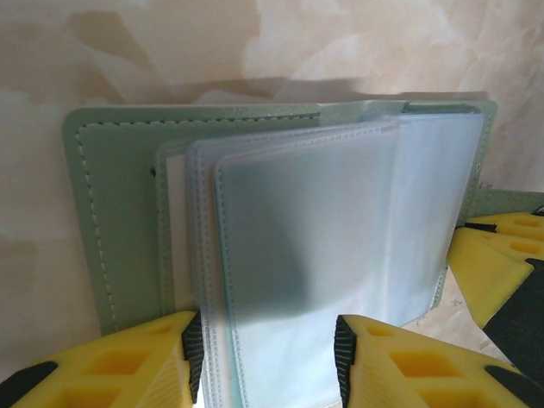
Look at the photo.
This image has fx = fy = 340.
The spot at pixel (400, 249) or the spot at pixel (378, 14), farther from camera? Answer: The spot at pixel (400, 249).
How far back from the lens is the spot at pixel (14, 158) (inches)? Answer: About 2.5 inches.
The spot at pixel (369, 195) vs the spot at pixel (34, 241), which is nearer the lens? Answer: The spot at pixel (34, 241).
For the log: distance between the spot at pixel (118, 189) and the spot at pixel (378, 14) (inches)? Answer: About 3.4 inches.
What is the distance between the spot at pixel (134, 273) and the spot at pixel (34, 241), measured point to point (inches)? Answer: About 0.9 inches.
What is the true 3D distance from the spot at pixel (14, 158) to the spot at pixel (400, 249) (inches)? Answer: About 4.8 inches.
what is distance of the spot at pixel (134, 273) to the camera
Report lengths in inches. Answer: About 3.2 inches.
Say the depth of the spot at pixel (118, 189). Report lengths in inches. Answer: About 2.9 inches.
